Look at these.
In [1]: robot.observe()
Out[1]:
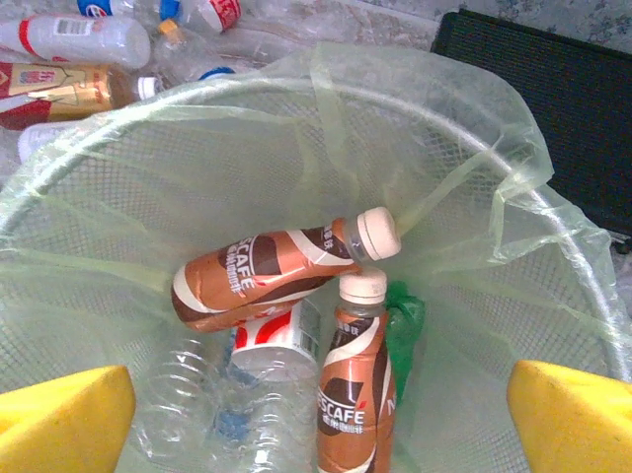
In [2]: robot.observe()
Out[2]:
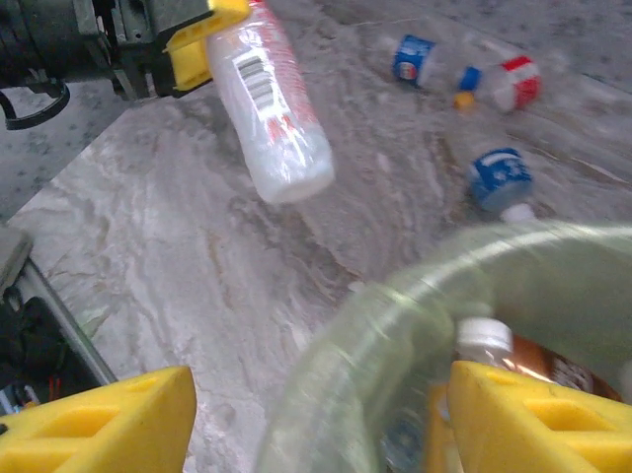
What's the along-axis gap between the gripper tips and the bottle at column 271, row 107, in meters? 0.183 m forward.
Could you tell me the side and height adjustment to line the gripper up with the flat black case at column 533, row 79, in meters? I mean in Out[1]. 0.234 m right and 0.050 m up should do it.
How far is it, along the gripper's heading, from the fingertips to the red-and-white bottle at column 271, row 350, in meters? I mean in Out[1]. The red-and-white bottle at column 271, row 350 is 0.147 m ahead.
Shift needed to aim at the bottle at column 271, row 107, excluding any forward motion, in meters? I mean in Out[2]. 0.029 m left and 0.042 m up, then it's aligned.
